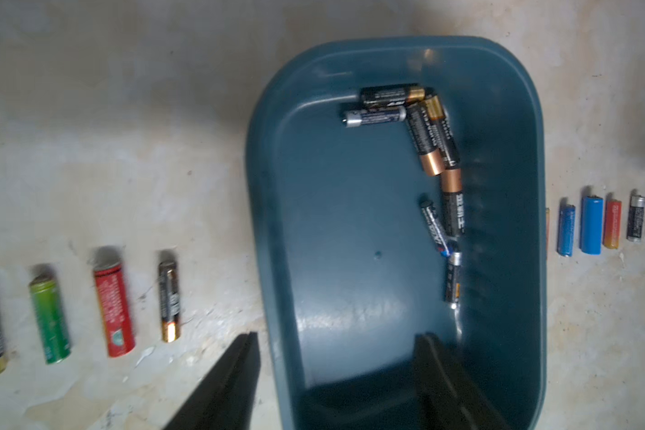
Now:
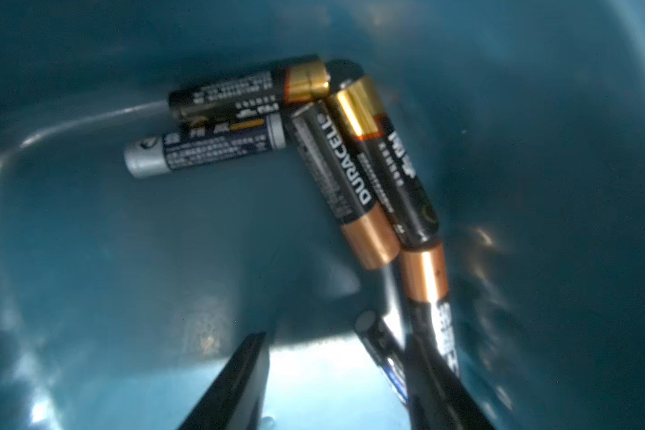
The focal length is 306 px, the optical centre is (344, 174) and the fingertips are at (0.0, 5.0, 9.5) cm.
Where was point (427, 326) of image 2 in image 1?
[452, 205]
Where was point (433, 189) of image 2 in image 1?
[458, 143]
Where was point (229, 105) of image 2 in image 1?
[387, 100]
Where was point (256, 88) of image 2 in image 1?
[398, 94]
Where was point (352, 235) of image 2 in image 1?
[424, 160]
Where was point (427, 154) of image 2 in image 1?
[457, 128]
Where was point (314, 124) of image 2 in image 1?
[419, 111]
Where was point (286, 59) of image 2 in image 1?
[407, 83]
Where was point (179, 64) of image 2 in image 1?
[367, 79]
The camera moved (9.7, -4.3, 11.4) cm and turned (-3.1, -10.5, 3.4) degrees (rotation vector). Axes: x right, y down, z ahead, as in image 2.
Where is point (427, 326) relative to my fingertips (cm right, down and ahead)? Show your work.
Same point in image 1: (452, 205)
Lens distortion: small
Corrected for the turn = (452, 205) rotated by (3.1, 10.5, -3.4) degrees = (521, 182)
Shift in y = 182 - 326 = -144 px
Pixels from centre = 182 - 174 = 8 px
Depth = (focal length * move down - pixels from centre * move ahead) / shift = (306 * (-4.3) - 8 * 11.4) / (-144) = (-1315.8 - 91.2) / (-144) = -1407 / (-144) = 9.8 cm
Right of the camera: about 2.7 cm
Down from the camera: about 4.6 cm
From the fingertips = (right, down, depth) - fingertips = (2.7, 4.6, 9.8) - (0.0, 5.0, 9.5) = (2.7, -0.4, 0.3) cm
Would closing now pinch that exact spot? maybe
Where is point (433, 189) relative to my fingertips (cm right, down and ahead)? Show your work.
Same point in image 1: (458, 143)
Lens distortion: small
Corrected for the turn = (458, 143) rotated by (3.1, 10.5, -3.4) degrees = (526, 113)
Shift in x = 526 - 433 = 93 px
Pixels from centre = 526 - 344 = 182 px
Depth = (focal length * move right - pixels from centre * move ahead) / shift = (306 * 9.7 - 182 * 11.4) / 93 = (2968.2 - 2074.8) / 93 = 893.4 / 93 = 9.6 cm
Right of the camera = (x - centre x) * depth / focal length = (433 - 344) * 9.6 / 306 = 2.8 cm
Down from the camera = (y - centre y) * depth / focal length = (189 - 174) * 9.6 / 306 = 0.5 cm
From the fingertips = (right, down, depth) - fingertips = (2.8, 0.5, 9.6) - (0.0, 5.0, 9.5) = (2.8, -4.5, 0.1) cm
Would closing now pinch that exact spot? no
